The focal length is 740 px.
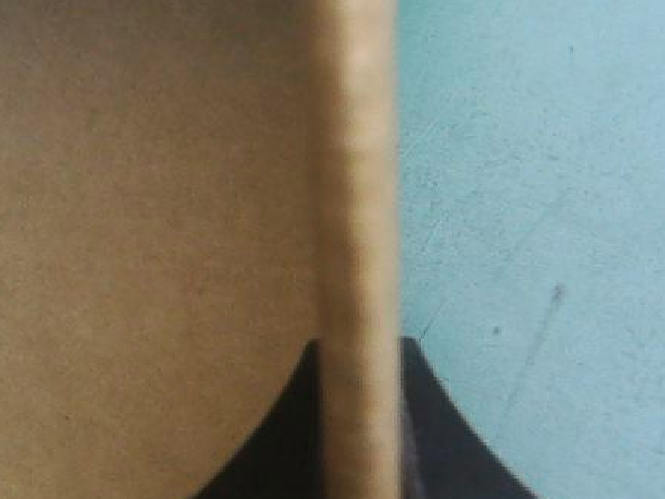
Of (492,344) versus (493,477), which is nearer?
(493,477)

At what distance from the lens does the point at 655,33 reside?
42.3cm

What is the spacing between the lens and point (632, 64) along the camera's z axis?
16.51 inches

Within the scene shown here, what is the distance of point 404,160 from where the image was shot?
41.9 centimetres

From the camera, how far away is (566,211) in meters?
0.401

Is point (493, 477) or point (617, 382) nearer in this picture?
point (493, 477)

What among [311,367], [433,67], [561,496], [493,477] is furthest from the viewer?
[433,67]

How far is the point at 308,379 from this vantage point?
0.104 meters

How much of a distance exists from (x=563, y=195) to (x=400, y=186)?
0.292 ft

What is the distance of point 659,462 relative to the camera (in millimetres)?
364

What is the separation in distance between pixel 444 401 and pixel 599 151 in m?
0.345

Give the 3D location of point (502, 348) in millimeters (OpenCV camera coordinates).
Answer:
(88, 51, 386)

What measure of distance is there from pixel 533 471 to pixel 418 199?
150 millimetres

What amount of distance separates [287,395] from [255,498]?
0.023 meters

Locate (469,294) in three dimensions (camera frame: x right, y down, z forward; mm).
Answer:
(73, 24, 395)

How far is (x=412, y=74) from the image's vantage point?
1.420 feet

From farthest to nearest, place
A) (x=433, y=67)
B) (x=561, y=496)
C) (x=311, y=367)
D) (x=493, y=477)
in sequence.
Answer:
(x=433, y=67), (x=561, y=496), (x=311, y=367), (x=493, y=477)

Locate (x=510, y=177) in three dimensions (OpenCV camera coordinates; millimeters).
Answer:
(99, -40, 409)

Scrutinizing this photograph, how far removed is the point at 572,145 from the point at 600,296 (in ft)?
0.281

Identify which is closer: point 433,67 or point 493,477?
point 493,477

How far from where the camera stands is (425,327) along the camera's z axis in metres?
0.393

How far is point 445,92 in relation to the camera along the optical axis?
428mm
